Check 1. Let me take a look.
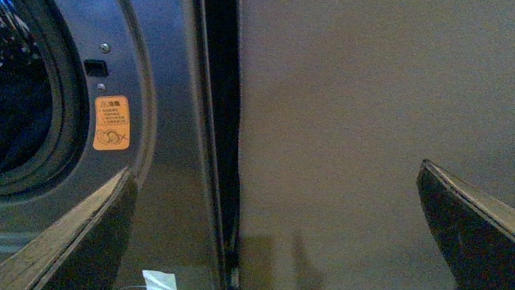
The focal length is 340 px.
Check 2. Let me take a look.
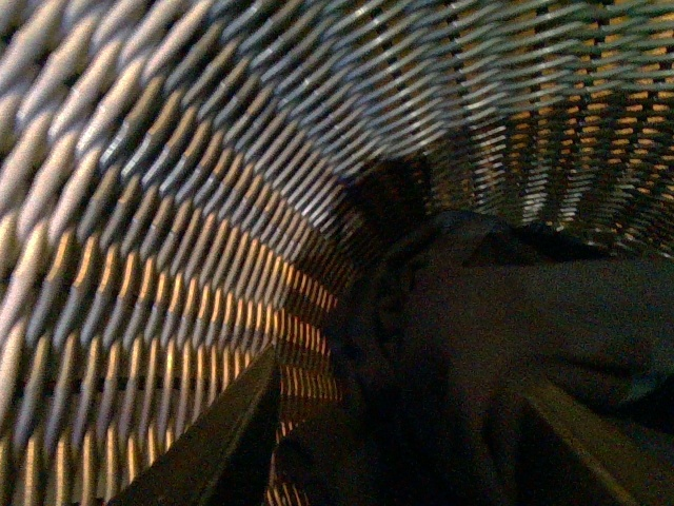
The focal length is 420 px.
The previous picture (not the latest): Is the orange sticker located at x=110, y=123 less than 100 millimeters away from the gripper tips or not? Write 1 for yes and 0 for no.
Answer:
0
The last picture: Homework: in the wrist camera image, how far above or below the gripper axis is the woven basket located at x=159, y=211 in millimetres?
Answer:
up 8
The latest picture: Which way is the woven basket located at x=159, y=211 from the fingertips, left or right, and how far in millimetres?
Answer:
left 73
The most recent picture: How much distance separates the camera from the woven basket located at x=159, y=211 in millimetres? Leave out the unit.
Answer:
152
